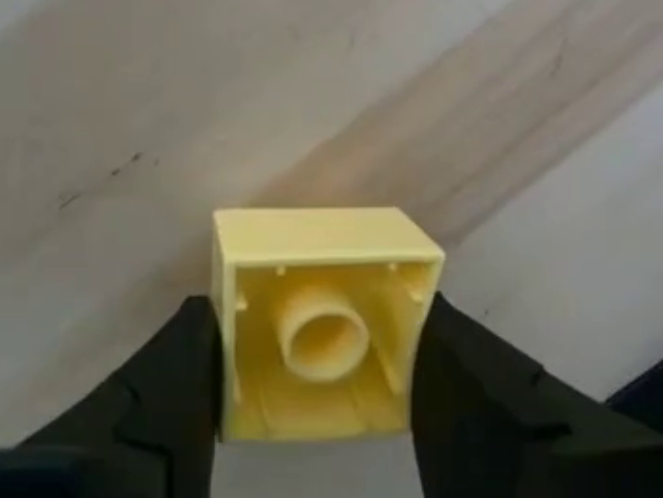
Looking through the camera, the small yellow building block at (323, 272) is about 0.091 metres away.
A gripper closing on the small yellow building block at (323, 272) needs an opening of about 0.029 metres.
